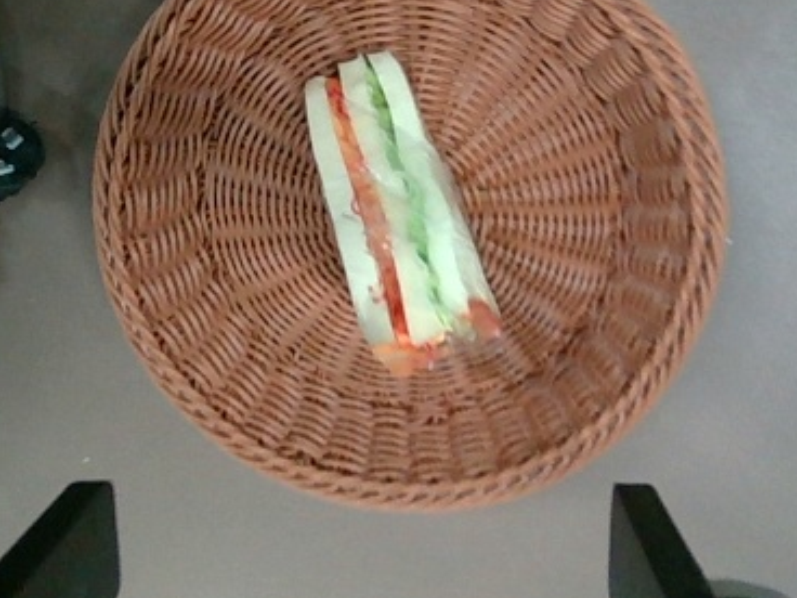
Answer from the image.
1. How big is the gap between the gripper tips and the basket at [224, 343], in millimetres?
291 millimeters
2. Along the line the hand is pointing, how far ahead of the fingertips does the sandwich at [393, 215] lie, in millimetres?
190 millimeters
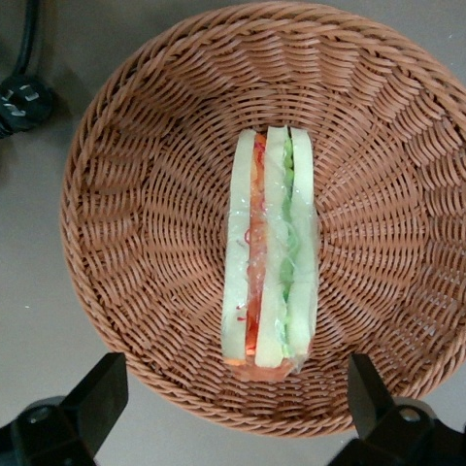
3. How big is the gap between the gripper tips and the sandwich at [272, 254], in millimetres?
60 millimeters
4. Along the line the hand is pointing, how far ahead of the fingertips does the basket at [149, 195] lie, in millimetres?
136 millimeters
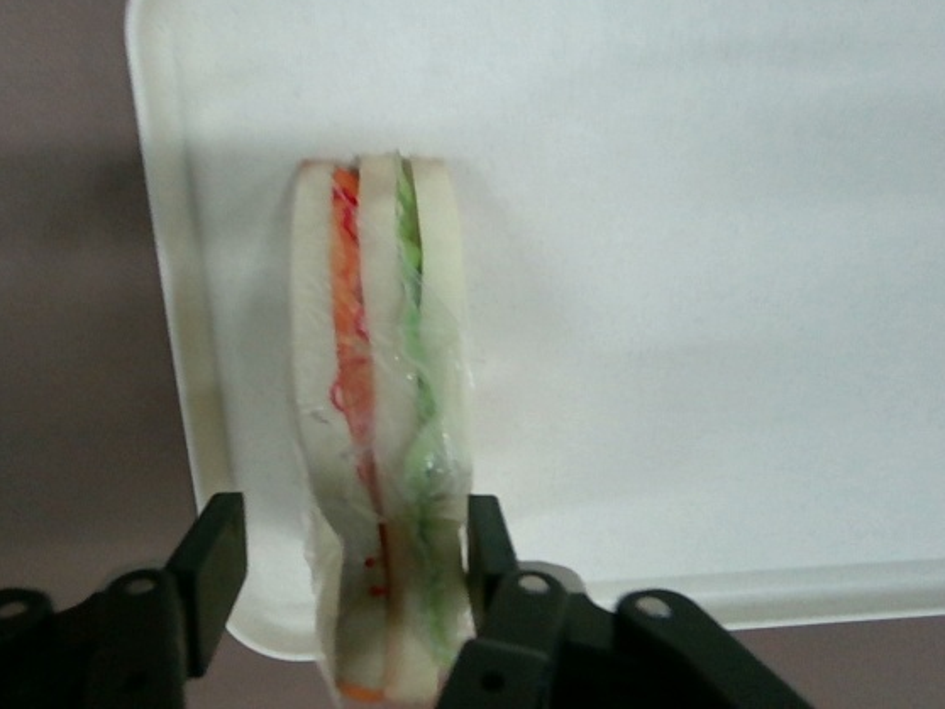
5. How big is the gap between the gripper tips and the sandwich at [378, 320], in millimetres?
51 millimeters
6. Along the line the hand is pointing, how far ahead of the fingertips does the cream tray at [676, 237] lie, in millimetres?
76 millimeters
